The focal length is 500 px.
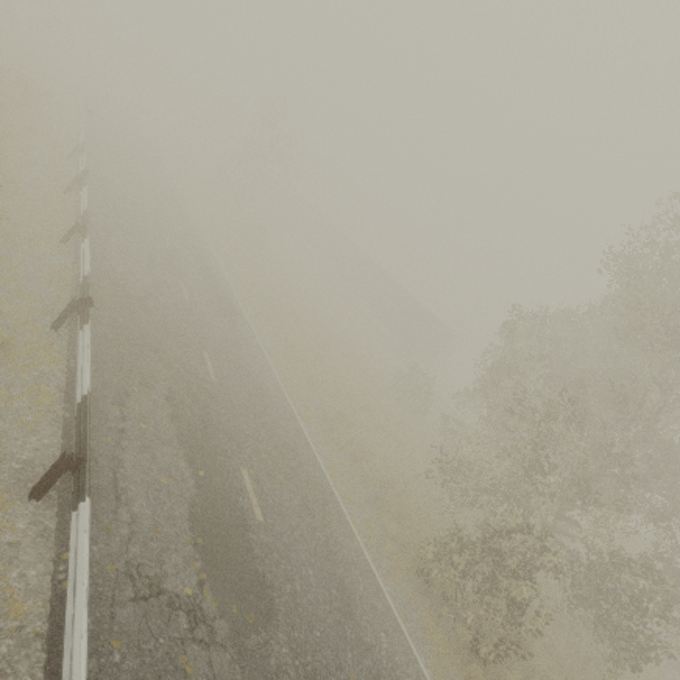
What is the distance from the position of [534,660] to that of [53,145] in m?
26.9

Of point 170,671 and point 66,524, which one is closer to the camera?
point 170,671

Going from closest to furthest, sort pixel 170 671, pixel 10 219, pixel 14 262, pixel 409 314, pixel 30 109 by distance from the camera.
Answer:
pixel 170 671 < pixel 14 262 < pixel 10 219 < pixel 30 109 < pixel 409 314

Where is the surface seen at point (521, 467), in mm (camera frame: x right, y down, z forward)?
(5731, 3958, 15222)

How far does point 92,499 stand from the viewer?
27.5 feet

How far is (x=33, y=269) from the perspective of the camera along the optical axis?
13.4 m

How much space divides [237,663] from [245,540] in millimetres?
2496

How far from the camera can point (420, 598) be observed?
13358 millimetres

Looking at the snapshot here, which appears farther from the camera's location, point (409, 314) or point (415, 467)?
point (409, 314)

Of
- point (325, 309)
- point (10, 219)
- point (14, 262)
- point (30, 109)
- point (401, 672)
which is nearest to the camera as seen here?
point (401, 672)

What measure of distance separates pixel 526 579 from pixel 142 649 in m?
9.65

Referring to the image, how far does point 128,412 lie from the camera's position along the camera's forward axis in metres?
10.8

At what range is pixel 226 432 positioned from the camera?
41.8 ft

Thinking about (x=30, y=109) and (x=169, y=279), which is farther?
(x=30, y=109)

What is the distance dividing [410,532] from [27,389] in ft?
38.6

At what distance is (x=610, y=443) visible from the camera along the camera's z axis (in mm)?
15207

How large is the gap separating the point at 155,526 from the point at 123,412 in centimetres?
285

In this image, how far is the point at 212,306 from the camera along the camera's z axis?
2010 cm

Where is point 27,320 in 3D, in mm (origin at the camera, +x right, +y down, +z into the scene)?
(-6436, -441, 11251)

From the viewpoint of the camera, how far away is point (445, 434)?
26.6m

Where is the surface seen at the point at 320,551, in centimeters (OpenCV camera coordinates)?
(-36, 465, 1138)
